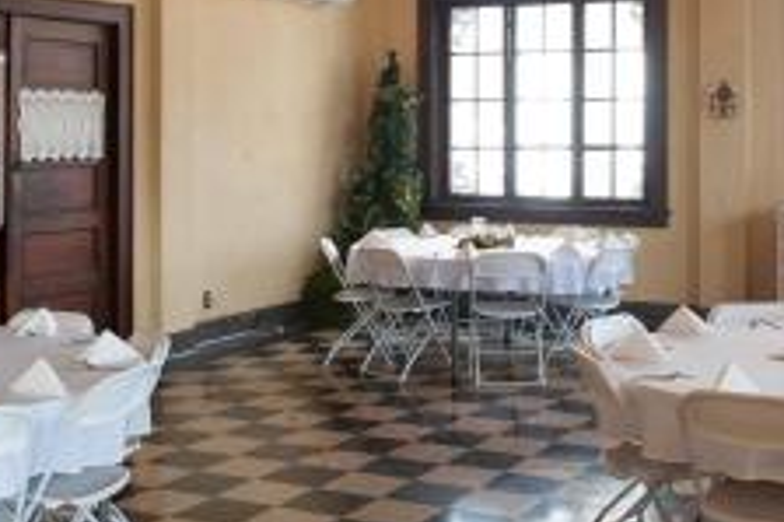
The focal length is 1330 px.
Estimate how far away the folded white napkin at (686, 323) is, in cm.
518.8
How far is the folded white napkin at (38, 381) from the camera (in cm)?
405.1
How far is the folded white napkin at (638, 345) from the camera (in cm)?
457.0
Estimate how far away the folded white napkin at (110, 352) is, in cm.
455.3
